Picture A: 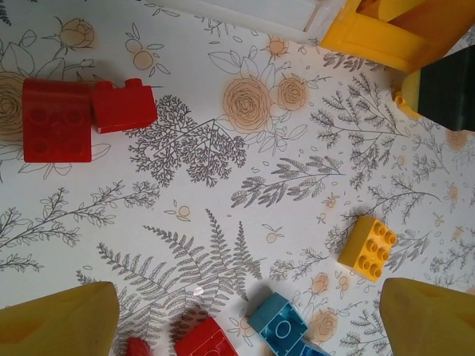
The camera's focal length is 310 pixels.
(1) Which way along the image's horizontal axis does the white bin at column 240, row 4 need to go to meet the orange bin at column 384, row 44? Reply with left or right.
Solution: right
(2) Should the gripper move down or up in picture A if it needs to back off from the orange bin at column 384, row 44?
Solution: down
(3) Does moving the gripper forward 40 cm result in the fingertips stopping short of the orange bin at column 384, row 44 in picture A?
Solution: No
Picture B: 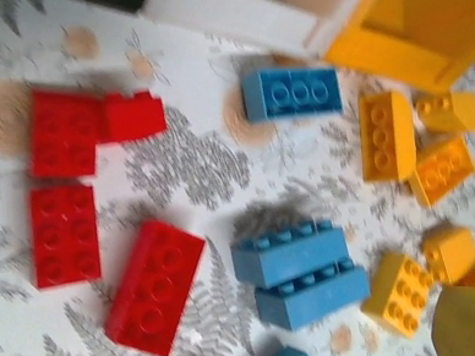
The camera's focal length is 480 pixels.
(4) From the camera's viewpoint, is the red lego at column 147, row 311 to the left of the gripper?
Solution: Yes
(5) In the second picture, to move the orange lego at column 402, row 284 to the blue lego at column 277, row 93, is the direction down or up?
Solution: up
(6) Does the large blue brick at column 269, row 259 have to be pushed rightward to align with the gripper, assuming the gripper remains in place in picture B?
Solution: No
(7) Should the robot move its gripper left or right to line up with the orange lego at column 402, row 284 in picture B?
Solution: right
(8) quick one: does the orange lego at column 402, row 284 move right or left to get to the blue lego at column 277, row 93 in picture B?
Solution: left
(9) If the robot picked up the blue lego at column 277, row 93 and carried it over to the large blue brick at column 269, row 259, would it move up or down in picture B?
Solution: down
